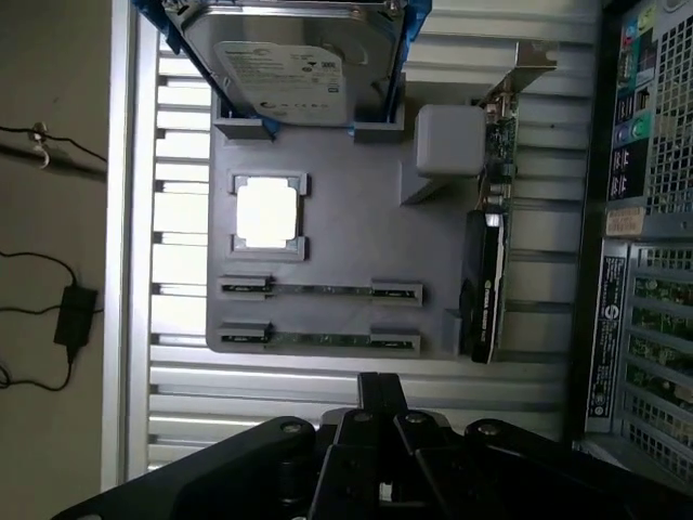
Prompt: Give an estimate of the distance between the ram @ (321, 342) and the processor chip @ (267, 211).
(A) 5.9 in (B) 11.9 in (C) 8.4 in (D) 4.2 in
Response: (D) 4.2 in

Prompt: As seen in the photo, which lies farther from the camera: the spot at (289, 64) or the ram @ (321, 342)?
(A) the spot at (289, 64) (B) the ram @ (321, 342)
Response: (B) the ram @ (321, 342)

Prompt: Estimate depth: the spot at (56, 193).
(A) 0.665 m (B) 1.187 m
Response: (B) 1.187 m

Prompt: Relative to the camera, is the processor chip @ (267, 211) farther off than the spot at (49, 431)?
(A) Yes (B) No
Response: (B) No

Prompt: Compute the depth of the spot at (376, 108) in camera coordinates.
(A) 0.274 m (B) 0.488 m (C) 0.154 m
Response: (A) 0.274 m

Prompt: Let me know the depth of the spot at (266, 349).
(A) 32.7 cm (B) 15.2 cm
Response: (A) 32.7 cm

